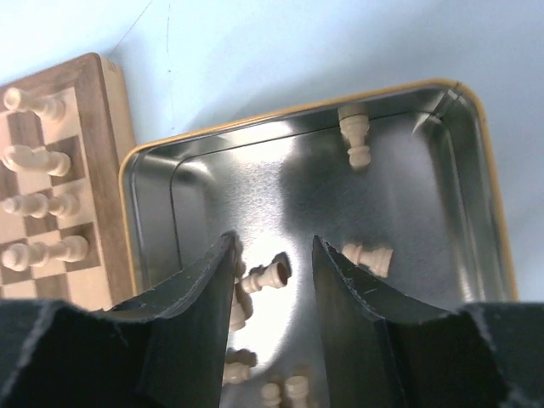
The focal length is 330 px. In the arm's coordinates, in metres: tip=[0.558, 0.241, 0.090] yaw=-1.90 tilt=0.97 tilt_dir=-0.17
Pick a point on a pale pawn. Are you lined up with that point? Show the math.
Pale pawn: at (19, 157)
Going straight down, the gripper lands at: (295, 238)
Offset right in the image ≈ -0.156 m
Offset up in the image ≈ 0.049 m
Image right, in the arm's axes = (cos(yaw), sin(yaw)) = (cos(-1.90), sin(-1.90)) = (-0.323, -0.946)
Image up, in the arm's axes = (-sin(yaw), cos(yaw)) = (0.946, -0.323)
Move = offset right × image right + offset up × image up = -0.156 × (-0.323, -0.946) + 0.049 × (0.946, -0.323) = (0.097, 0.132) m
Goal = tip + move = (0.558, 0.241) + (0.097, 0.132) = (0.655, 0.373) m
Distance to move = √(0.097² + 0.132²) = 0.164 m
Lined up (within 0.02 m)? 0.164 ≥ 0.02, so no
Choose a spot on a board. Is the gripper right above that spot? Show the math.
Board: at (93, 133)
Going straight down, the gripper lands at: (295, 238)
Offset right in the image ≈ -0.133 m
Offset up in the image ≈ 0.071 m
Image right, in the arm's axes = (cos(yaw), sin(yaw)) = (cos(-1.90), sin(-1.90)) = (-0.323, -0.946)
Image up, in the arm's axes = (-sin(yaw), cos(yaw)) = (0.946, -0.323)
Move = offset right × image right + offset up × image up = -0.133 × (-0.323, -0.946) + 0.071 × (0.946, -0.323) = (0.110, 0.103) m
Goal = tip + move = (0.558, 0.241) + (0.110, 0.103) = (0.668, 0.344) m
Distance to move = √(0.110² + 0.103²) = 0.151 m
Lined up (within 0.02 m)? 0.151 ≥ 0.02, so no
